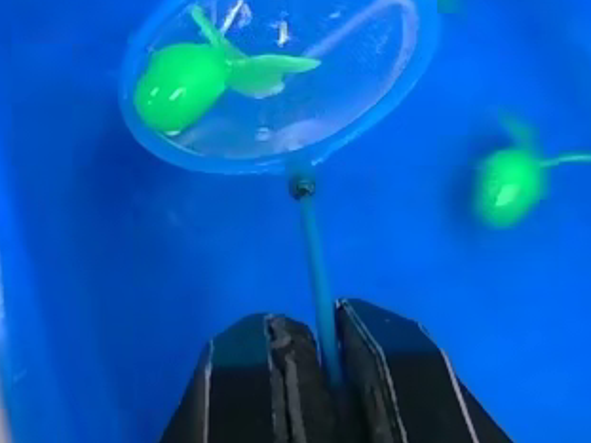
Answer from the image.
Checking: how far is the point at [407, 80] from my camera right now? Write numbers in words.
Seven inches.
Work out how far the point at [533, 255] is from the point at [276, 362]. Write numbers in words.
Six inches.
distance the point at [390, 37] and the point at [350, 314]
Write numbers in words.
Four inches.
Distance of the point at [230, 333] from the lens? Write numbers in words.
Three inches.
Which lies at a shorter distance from the camera: the point at [350, 314] or the point at [390, 37]?
The point at [350, 314].
Give me the range from the camera to the point at [276, 362]. Write numbers in words.
Three inches.
